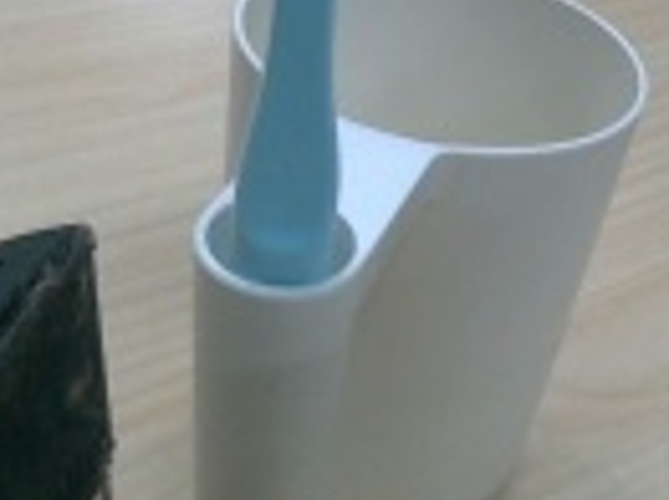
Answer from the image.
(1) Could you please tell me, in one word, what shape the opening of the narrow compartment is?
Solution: Round
(2) From where this photo was taken, how far away is pixel (x=426, y=12) in cm? Just the number.
Solution: 23.0
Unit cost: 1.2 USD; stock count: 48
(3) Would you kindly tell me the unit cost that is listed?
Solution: The listed unit cost is 1.2 USD.
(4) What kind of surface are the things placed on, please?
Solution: A light, wood-grain surface
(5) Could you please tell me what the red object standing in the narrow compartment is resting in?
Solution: The object in the narrow compartment is actually blue rather than red, and it is resting in a pale holder.
(6) Along the viewing direction, how far away is the cup at (x=477, y=227) in cm? Just the number.
Solution: 17.7
